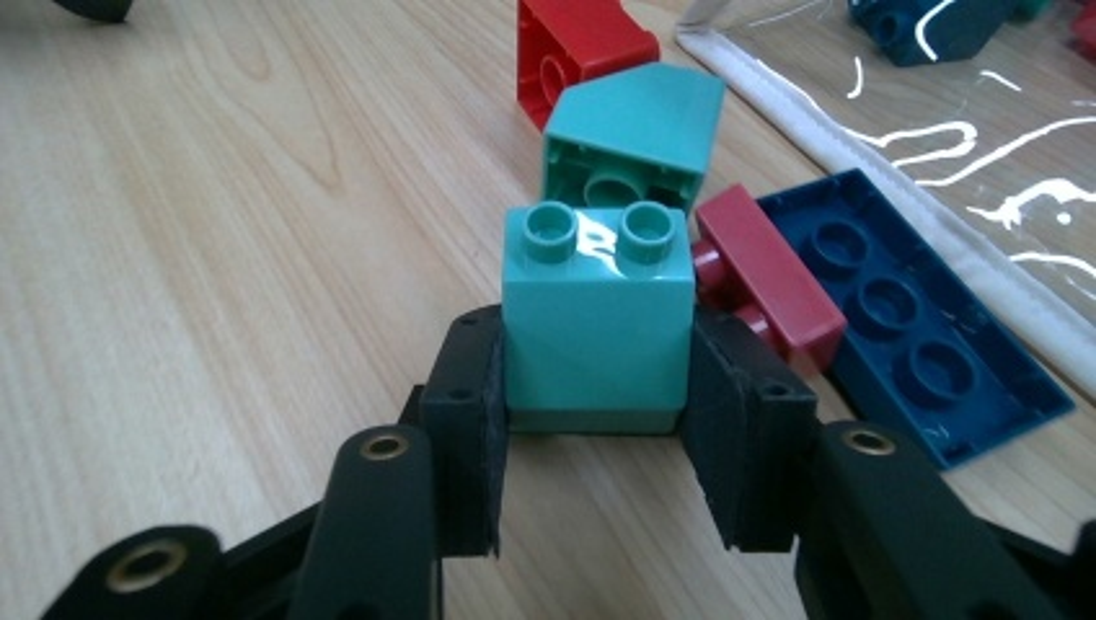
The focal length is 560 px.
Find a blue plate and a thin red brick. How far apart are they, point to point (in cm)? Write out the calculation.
Blue plate: at (906, 321), depth ≈ 11.4 cm
Thin red brick: at (771, 277), depth ≈ 9.7 cm
Offset in the image plane ≈ 3.5 cm
Depth offset = 11.4 - 9.7 = 1.7 cm
Distance = sqrt(offset in the image plane^2 + depth offset^2) = sqrt(3.5^2 + 1.7^2) = 3.9 cm
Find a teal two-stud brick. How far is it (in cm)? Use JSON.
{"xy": [595, 321], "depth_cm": 8.3}
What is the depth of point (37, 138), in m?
0.141
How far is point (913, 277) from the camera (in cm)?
12.3
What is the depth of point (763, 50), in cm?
17.2
